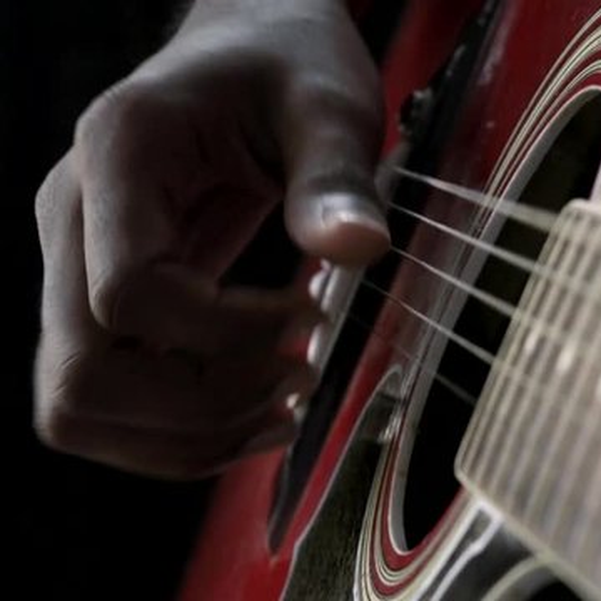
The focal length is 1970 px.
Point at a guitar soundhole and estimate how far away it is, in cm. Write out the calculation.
Pixel: (488, 326)
Opposite edges: (408, 541), (598, 95)
Size in pixels = sqrt((598 - 408)**2 + (541 - 95)**2) = 485 px
True size ~ 9.8 cm
Depth = focal length * true size / size in pixels = 1970 * 9.8 / 485 = 39.8 cm
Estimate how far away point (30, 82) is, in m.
0.587
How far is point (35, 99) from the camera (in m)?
0.587
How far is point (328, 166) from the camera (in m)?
0.412
